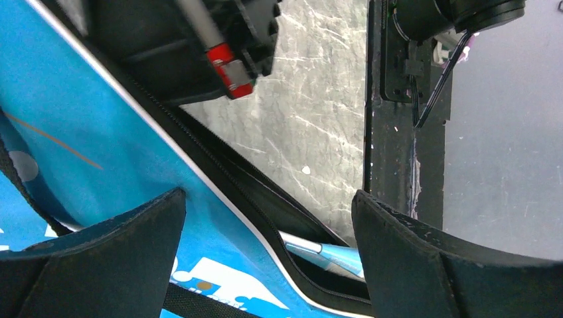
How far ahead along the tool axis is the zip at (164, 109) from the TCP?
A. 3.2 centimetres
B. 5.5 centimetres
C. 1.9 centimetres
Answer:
C. 1.9 centimetres
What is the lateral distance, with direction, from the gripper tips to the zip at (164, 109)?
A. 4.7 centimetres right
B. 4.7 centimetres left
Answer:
B. 4.7 centimetres left
